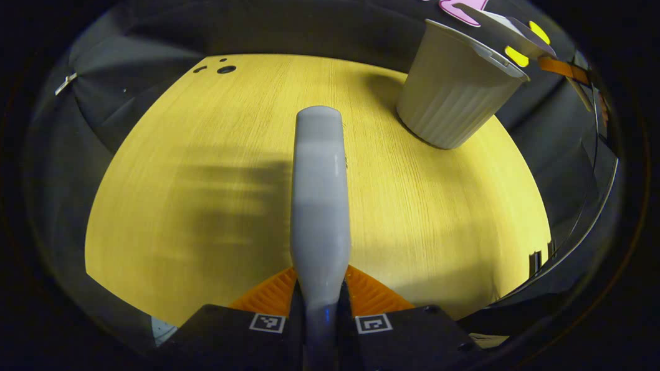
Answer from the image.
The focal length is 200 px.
The distance of the yellow table at pixel (x=204, y=197) from the grey broom handle at pixel (x=319, y=197) is about 212 mm.
The distance of the white ribbed garbage bin at pixel (x=452, y=96) from the spot at (x=357, y=319) is about 364 mm.
The distance of the spot at (x=362, y=58) from the spot at (x=420, y=286) is about 689 mm.
The distance of the spot at (x=222, y=78) from the spot at (x=255, y=56) is about 186 mm.
The distance of the spot at (x=162, y=93) from the spot at (x=353, y=149) is about 543 mm.
The image puts the spot at (x=362, y=58) at a depth of 515 mm.
